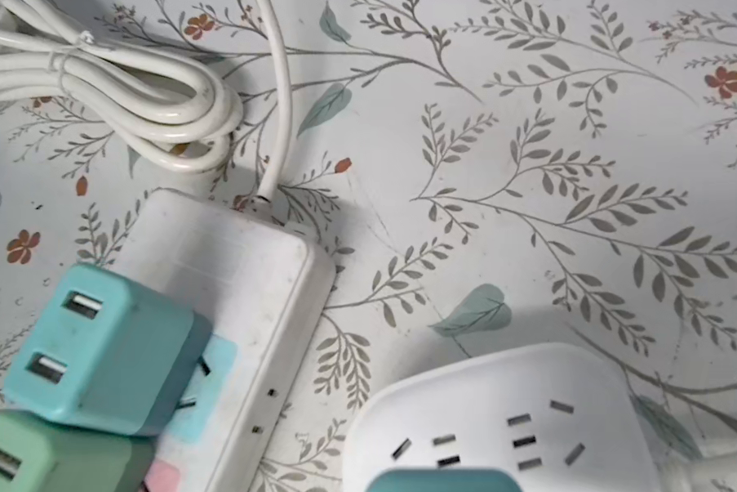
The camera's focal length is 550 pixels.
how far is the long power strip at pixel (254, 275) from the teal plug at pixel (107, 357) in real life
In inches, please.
2.3 in

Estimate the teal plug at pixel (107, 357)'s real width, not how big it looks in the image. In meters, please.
0.049 m

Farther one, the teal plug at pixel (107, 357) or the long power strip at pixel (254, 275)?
the long power strip

